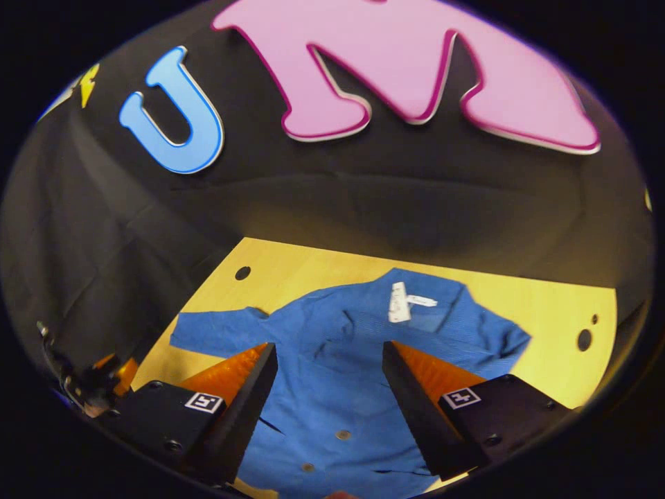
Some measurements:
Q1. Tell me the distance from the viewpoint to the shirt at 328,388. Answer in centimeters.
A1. Roughly 28.7 cm from the viewpoint.

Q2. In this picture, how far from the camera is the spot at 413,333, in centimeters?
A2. I'd estimate 32.7 cm.

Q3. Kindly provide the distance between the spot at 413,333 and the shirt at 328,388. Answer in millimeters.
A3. About 172 mm.

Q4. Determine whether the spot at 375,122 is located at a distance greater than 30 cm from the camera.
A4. Nope.

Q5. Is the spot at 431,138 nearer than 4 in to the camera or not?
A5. Nope.

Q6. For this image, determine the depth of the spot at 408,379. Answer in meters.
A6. Depth: 0.090 m.

